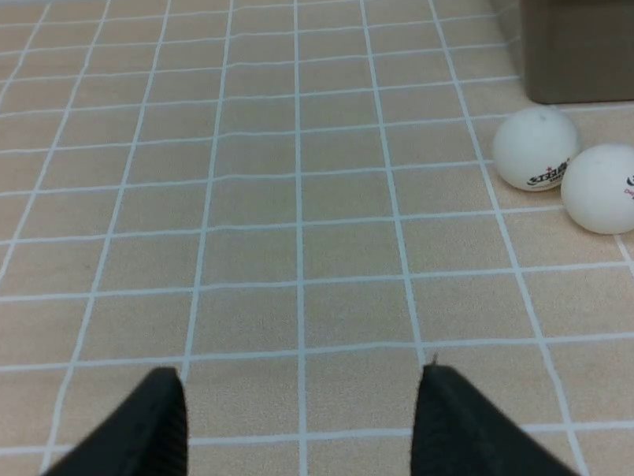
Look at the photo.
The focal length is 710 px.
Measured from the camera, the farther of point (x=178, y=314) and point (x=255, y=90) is point (x=255, y=90).
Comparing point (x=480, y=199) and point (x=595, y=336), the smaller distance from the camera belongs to point (x=595, y=336).
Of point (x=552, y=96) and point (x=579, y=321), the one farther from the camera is point (x=552, y=96).
